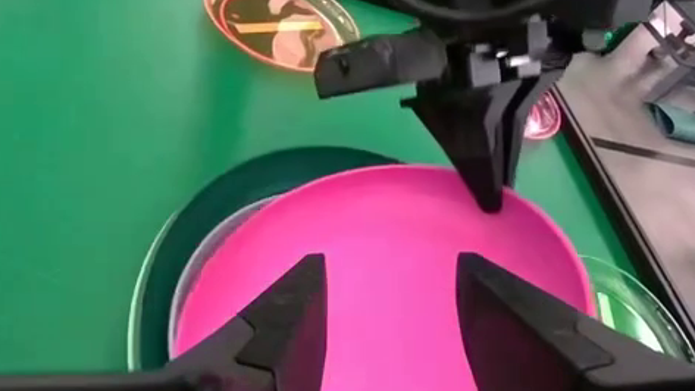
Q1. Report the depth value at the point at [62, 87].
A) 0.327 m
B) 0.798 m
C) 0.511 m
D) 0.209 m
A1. A)

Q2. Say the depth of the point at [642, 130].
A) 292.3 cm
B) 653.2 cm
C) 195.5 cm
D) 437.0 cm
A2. A)

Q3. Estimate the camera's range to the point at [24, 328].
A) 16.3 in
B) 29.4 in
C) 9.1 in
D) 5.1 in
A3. C)

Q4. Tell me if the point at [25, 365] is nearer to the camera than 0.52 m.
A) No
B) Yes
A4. B)

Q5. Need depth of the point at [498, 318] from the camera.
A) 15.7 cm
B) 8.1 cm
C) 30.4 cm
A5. B)

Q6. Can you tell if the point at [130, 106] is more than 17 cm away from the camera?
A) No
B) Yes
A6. B)

